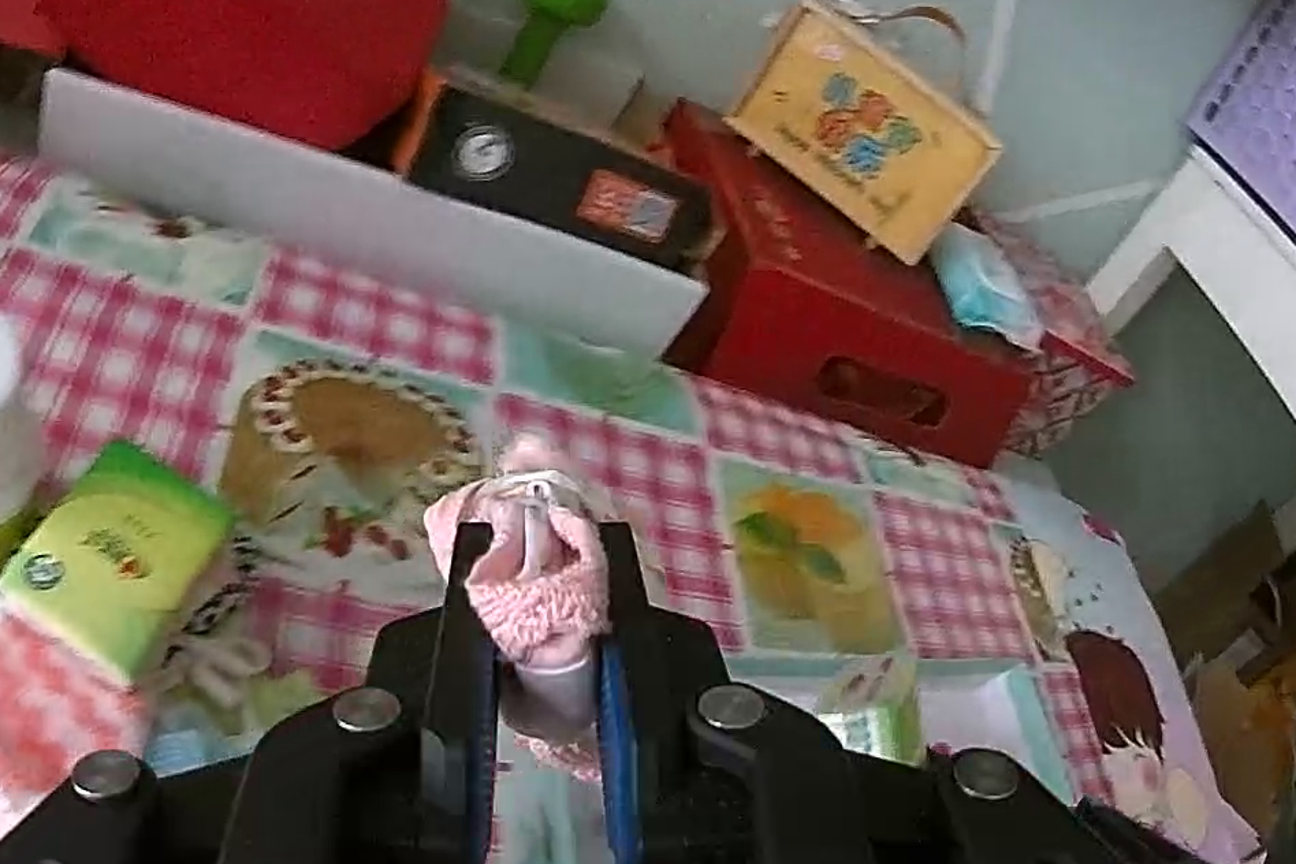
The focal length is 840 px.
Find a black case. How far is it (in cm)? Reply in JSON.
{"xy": [550, 172], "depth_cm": 45.7}
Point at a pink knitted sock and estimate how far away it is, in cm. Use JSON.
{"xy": [536, 583], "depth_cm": 9.4}
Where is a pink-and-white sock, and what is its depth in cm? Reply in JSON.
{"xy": [32, 706], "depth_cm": 18.1}
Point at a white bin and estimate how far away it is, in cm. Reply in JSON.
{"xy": [372, 212], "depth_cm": 44.8}
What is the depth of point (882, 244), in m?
0.672
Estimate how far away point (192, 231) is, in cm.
38.7
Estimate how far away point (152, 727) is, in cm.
20.4
